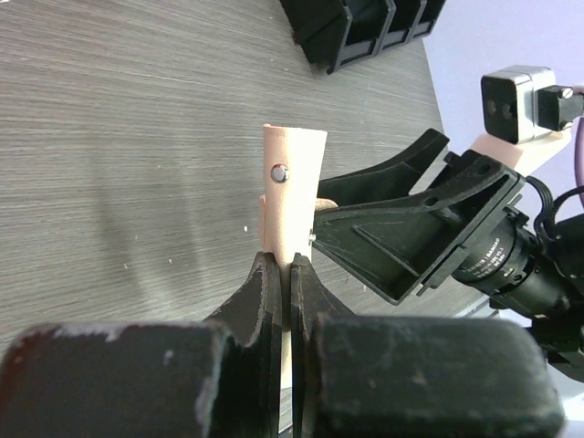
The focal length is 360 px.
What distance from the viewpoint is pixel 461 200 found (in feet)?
0.662

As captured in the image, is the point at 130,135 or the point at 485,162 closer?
the point at 485,162

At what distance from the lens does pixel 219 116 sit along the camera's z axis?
13.53 inches

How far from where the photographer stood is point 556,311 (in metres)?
0.252

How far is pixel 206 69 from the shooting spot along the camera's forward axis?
34.3cm

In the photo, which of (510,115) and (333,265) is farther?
(333,265)

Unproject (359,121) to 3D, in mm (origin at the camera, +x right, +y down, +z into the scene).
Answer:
(95, -140, 505)

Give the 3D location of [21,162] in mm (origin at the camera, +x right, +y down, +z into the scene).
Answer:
(-176, -38, 230)

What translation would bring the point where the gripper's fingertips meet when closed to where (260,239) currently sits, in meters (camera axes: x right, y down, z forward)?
(-0.028, 0.000, 0.200)

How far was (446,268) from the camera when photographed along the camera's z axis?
21.5 centimetres

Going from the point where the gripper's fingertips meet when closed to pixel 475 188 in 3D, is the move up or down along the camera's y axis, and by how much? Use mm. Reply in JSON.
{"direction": "up", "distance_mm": 36}

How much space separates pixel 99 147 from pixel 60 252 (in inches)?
3.21

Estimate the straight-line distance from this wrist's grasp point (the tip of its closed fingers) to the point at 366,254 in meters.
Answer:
0.083

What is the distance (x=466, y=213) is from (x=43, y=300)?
10.32 inches

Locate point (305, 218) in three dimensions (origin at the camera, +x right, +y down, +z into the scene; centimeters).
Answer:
(0.5, -0.1, 13.3)

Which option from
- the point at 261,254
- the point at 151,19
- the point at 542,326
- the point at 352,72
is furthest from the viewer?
the point at 352,72

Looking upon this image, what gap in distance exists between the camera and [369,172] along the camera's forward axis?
263 mm

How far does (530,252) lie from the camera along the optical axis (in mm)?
238

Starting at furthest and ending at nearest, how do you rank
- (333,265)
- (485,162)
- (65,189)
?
(333,265) > (65,189) > (485,162)

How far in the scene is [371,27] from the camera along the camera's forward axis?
482mm

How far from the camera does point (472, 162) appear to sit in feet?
0.721

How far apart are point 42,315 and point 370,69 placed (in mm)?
524

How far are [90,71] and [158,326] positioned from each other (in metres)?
0.301

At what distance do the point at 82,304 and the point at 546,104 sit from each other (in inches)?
12.37

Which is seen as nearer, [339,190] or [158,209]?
[339,190]

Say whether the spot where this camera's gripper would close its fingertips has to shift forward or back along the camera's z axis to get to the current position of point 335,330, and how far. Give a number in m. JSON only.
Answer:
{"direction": "back", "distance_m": 0.114}

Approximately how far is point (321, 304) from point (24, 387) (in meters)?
0.070
